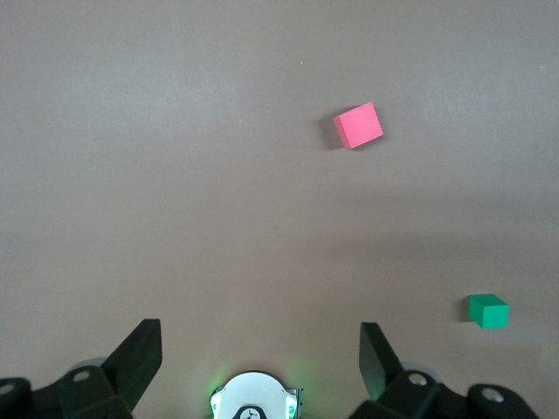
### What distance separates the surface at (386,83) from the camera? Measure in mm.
610 mm.

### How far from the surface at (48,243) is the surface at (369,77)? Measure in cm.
69.7 cm.

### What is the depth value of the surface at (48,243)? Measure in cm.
66.9 cm.

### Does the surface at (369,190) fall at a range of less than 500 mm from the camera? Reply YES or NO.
NO.

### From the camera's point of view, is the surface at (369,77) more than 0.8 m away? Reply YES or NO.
NO.

